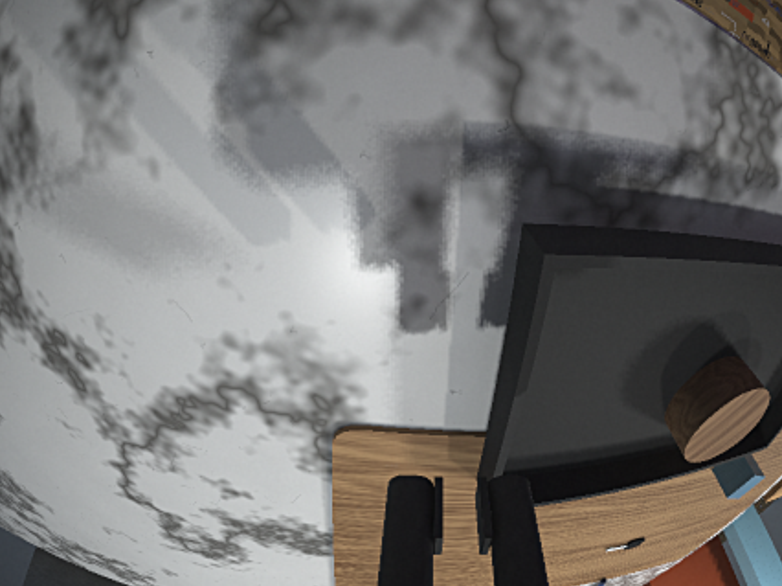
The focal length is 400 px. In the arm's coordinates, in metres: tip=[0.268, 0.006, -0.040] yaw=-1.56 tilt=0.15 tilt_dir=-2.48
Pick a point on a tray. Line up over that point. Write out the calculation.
Tray: at (650, 348)
Spot straight below the gripper: (442, 370)
Offset right in the picture ≈ 0.085 m
Offset up in the picture ≈ 0.011 m
Picture right, in the arm's axes = (cos(yaw), sin(yaw)) = (cos(-1.56), sin(-1.56)) = (0.011, -1.000)
Picture up, in the arm's axes = (-sin(yaw), cos(yaw)) = (1.000, 0.011)
Move = offset right · picture right + offset up · picture up = 0.085 · (0.011, -1.000) + 0.011 · (1.000, 0.011) = (0.012, -0.085) m
New position = tip + move = (0.268, 0.006) + (0.012, -0.085) = (0.280, -0.079) m
Distance to move = √(0.012² + (-0.085)²) = 0.086 m
Lined up to begin with (within 0.02 m)? 0.086 ≥ 0.02, so no
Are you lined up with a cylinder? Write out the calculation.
Cylinder: at (716, 408)
Spot straight below the gripper: (442, 370)
Offset right in the picture ≈ 0.121 m
Offset up in the picture ≈ -0.008 m
Picture right, in the arm's axes = (cos(yaw), sin(yaw)) = (cos(-1.56), sin(-1.56)) = (0.011, -1.000)
Picture up, in the arm's axes = (-sin(yaw), cos(yaw)) = (1.000, 0.011)
Move = offset right · picture right + offset up · picture up = 0.121 · (0.011, -1.000) + (-0.008) · (1.000, 0.011) = (-0.007, -0.121) m
New position = tip + move = (0.268, 0.006) + (-0.007, -0.121) = (0.261, -0.115) m
Distance to move = √((-0.007)² + (-0.121)²) = 0.121 m
Lined up (within 0.02 m)? 0.121 ≥ 0.02, so no
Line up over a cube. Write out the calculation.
Cube: at (738, 476)
Spot straight below the gripper: (442, 370)
Offset right in the picture ≈ 0.222 m
Offset up in the picture ≈ -0.108 m
Picture right, in the arm's axes = (cos(yaw), sin(yaw)) = (cos(-1.56), sin(-1.56)) = (0.011, -1.000)
Picture up, in the arm's axes = (-sin(yaw), cos(yaw)) = (1.000, 0.011)
Move = offset right · picture right + offset up · picture up = 0.222 · (0.011, -1.000) + (-0.108) · (1.000, 0.011) = (-0.106, -0.223) m
New position = tip + move = (0.268, 0.006) + (-0.106, -0.223) = (0.162, -0.217) m
Distance to move = √((-0.106)² + (-0.223)²) = 0.247 m
Lined up to begin with (within 0.02 m)? 0.247 ≥ 0.02, so no
